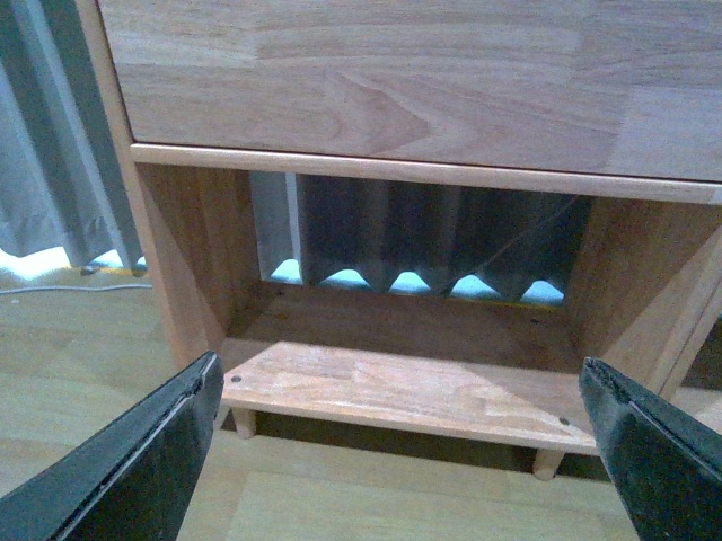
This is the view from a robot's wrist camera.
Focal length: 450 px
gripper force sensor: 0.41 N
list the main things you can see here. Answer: wooden furniture with an open shelf and short legs, curtains, a wood floor, a pale cable on the left and two gripper fingers.
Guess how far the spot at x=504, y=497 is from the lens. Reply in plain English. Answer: It's roughly 64.2 centimetres from the lens.
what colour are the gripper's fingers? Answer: they're black.
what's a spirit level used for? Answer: it's used to check whether a surface is perfectly horizontal or vertical.
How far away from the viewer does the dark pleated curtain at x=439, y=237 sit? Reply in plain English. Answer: Around 82.8 centimetres.
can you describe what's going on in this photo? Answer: the camera is facing a piece of wooden furniture with an empty open shelf near the floor and a plain wooden front above it. pleated curtains hang behind it and off to the left, with bright light coming in under them. two dark gripper fingers poke in from the lower corners.
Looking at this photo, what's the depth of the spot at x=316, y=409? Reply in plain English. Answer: 59.5 centimetres or so.
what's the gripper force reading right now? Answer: 0.41 N
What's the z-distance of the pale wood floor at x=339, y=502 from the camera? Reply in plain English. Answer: Looks like 63.3 centimetres.
